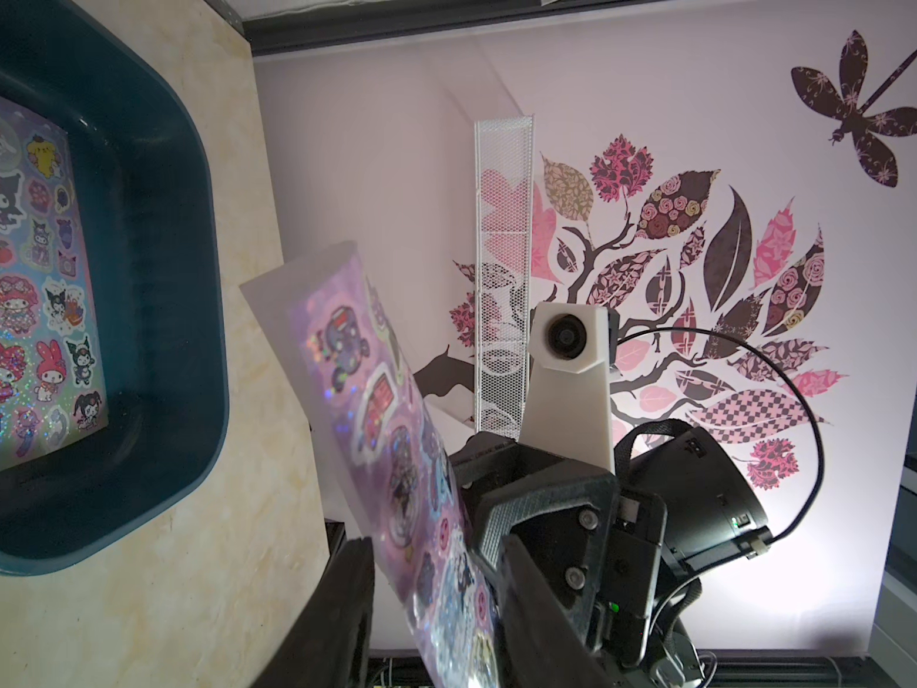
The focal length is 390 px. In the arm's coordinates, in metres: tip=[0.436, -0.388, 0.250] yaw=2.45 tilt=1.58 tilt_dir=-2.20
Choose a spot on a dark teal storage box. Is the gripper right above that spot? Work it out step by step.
Dark teal storage box: at (33, 517)
Going straight down, the gripper lands at: (411, 562)
Error right in the image ≈ 0.047 m, after correcting for the viewing angle (in raw pixels, the point is left of the landing spot)
Error up in the image ≈ 0.080 m
Image right, in the arm's axes = (cos(yaw), sin(yaw)) = (cos(2.45), sin(2.45)) = (-0.770, 0.638)
Image up, in the arm's axes = (-sin(yaw), cos(yaw)) = (-0.638, -0.770)
Move = error right × image right + error up × image up = 0.047 × (-0.770, 0.638) + 0.080 × (-0.638, -0.770) = (-0.087, -0.032) m
New position = tip + move = (0.436, -0.388) + (-0.087, -0.032) = (0.349, -0.420) m
Distance to move = √((-0.087)² + (-0.032)²) = 0.093 m
Lined up (within 0.02 m)? 0.093 ≥ 0.02, so no
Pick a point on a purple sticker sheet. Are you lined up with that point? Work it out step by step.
Purple sticker sheet: at (21, 356)
Going straight down, the gripper lands at: (411, 562)
Error right in the image ≈ -0.022 m
Error up in the image ≈ 0.117 m
Image right, in the arm's axes = (cos(yaw), sin(yaw)) = (cos(2.45), sin(2.45)) = (-0.770, 0.638)
Image up, in the arm's axes = (-sin(yaw), cos(yaw)) = (-0.638, -0.770)
Move = error right × image right + error up × image up = -0.022 × (-0.770, 0.638) + 0.117 × (-0.638, -0.770) = (-0.058, -0.104) m
New position = tip + move = (0.436, -0.388) + (-0.058, -0.104) = (0.378, -0.492) m
Distance to move = √((-0.058)² + (-0.104)²) = 0.119 m
Lined up (within 0.02 m)? 0.119 ≥ 0.02, so no
